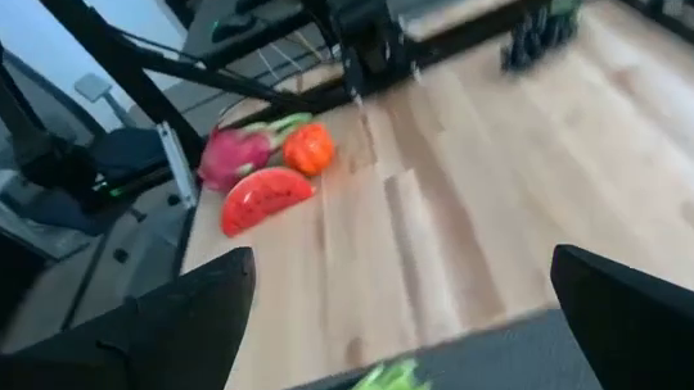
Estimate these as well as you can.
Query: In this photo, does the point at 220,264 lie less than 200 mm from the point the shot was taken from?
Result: Yes.
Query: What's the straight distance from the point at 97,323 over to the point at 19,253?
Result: 2892 mm.
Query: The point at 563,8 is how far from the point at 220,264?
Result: 648 mm.
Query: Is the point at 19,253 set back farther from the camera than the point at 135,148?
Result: Yes.
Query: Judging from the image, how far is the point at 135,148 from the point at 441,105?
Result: 1547 mm.
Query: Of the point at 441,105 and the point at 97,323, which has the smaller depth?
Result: The point at 97,323.
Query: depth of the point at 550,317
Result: 350 mm.
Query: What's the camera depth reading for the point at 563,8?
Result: 570 mm.
